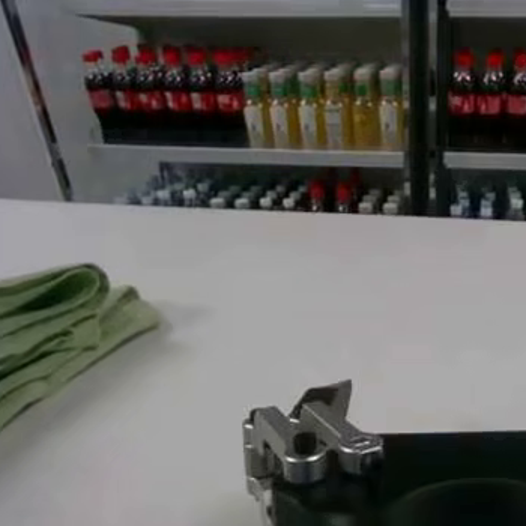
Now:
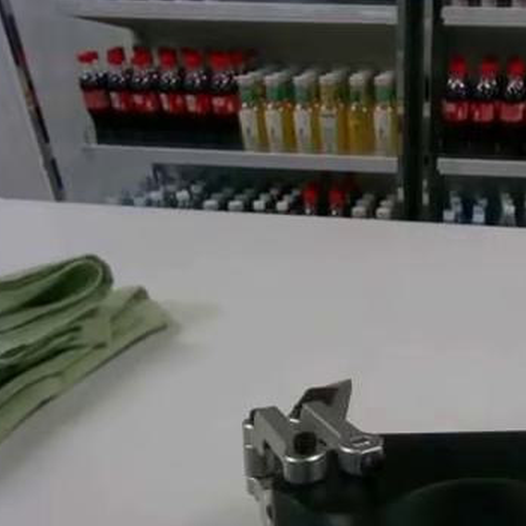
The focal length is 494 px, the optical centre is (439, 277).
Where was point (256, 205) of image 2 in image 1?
[262, 202]
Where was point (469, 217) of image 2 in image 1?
[477, 211]
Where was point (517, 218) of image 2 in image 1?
[525, 212]
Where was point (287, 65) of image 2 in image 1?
[292, 61]
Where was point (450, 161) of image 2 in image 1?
[456, 155]
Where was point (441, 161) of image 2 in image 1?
[447, 155]
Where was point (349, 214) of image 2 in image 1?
[356, 210]
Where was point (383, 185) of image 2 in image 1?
[390, 180]
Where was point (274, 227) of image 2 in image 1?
[275, 225]
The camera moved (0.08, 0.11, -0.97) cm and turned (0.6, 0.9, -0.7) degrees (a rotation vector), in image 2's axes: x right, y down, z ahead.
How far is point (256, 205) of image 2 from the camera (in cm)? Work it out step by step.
Same point in image 1: (262, 202)
Lens distortion: small
Corrected for the turn = (262, 202) rotated by (-0.6, -0.9, 0.7) degrees = (254, 205)
Shift in x = 254 - 256 = -2 px, too small to triangulate
Depth ≈ 140.5 cm
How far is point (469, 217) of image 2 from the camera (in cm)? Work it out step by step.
Same point in image 1: (477, 211)
Lens distortion: small
Corrected for the turn = (477, 211) rotated by (-0.6, -0.9, 0.7) degrees = (470, 217)
Shift in x = 470 - 469 = 1 px, too small to triangulate
Depth ≈ 141.0 cm
